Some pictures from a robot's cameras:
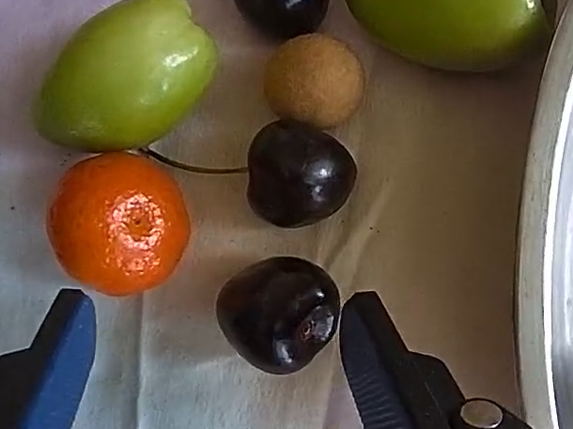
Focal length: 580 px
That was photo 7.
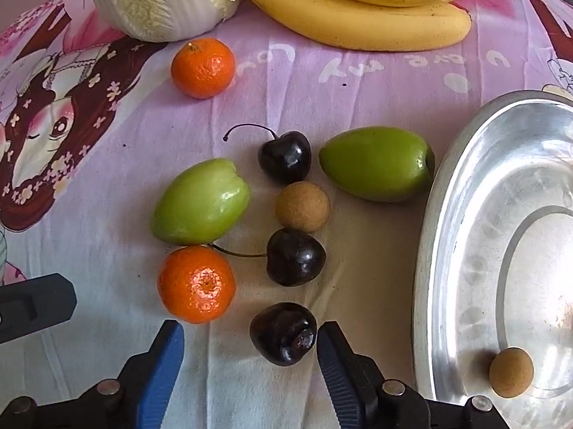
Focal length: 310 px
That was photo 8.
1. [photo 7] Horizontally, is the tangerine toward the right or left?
left
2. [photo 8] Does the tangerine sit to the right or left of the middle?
left
